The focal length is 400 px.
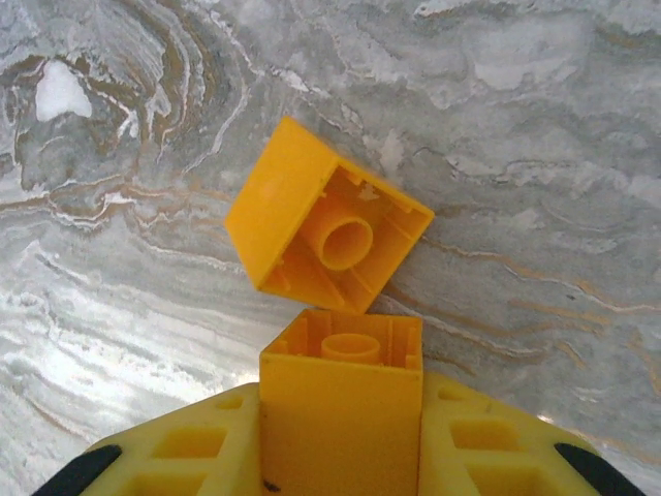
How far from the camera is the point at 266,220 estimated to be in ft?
0.284

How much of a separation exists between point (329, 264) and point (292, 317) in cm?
3.3

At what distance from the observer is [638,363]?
0.305 ft

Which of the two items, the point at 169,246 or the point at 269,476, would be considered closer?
the point at 269,476

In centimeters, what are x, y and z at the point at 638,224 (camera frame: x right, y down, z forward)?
(6.9, -0.5, 8.9)

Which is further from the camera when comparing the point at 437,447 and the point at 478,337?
the point at 478,337

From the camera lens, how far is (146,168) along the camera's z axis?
120 mm

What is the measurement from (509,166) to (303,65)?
2.26 inches

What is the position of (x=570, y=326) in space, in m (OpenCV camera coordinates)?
(0.057, 0.019, 0.096)

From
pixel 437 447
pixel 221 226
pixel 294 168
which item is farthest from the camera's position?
pixel 221 226

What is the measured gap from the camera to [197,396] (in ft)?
0.415

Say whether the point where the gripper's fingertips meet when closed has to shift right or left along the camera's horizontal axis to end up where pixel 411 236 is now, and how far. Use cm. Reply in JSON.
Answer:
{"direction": "right", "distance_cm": 1.7}

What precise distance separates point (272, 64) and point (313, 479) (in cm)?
9.8

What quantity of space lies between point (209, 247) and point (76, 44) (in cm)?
7.4

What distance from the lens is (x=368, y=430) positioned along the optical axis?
74mm

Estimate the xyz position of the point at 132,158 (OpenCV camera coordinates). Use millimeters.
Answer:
(-60, -27, 121)

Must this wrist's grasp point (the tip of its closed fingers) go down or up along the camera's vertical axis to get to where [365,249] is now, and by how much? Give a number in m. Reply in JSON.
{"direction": "up", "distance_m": 0.035}

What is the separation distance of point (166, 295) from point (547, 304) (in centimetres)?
10.7

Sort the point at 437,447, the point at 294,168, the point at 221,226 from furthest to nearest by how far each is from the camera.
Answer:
1. the point at 221,226
2. the point at 294,168
3. the point at 437,447

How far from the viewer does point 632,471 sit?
9.7 cm

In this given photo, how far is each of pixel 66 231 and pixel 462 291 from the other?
0.124 m

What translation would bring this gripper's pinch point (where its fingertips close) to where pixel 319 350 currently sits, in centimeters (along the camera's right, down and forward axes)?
(-0.4, -1.0, 0.7)

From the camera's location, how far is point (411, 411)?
7.2cm

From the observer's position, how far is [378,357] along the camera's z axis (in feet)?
0.269

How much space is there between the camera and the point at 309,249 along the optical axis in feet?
0.307

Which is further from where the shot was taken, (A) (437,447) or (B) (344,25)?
(B) (344,25)

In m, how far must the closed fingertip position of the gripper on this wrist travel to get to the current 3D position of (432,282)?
0.038
